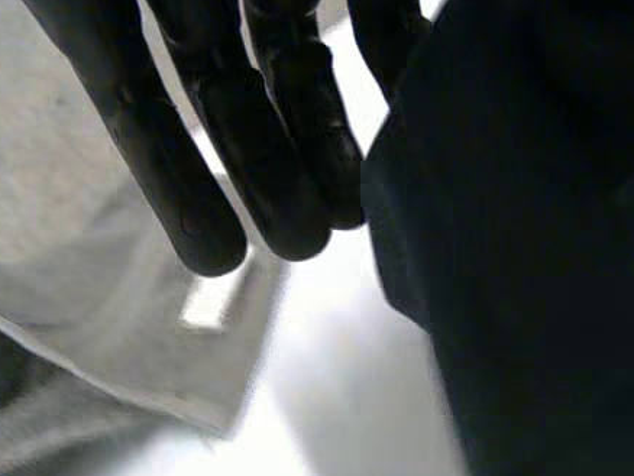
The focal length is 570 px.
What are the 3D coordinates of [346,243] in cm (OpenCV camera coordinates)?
(1.5, 0.3, 28.8)

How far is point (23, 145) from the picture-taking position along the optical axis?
22.40 inches

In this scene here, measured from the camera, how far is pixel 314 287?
0.275m

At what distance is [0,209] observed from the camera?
580mm

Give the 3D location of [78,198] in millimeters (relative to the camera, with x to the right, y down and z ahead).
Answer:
(-243, -40, 603)

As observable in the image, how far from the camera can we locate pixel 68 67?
1.844 ft

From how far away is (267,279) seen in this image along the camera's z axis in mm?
283

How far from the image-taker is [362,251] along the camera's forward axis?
0.278 m

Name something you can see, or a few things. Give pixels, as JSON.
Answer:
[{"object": "dark garment", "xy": [621, 269]}, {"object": "grey cloth", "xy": [115, 319]}]

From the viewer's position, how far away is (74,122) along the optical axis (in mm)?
579

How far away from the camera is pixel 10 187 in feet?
1.894
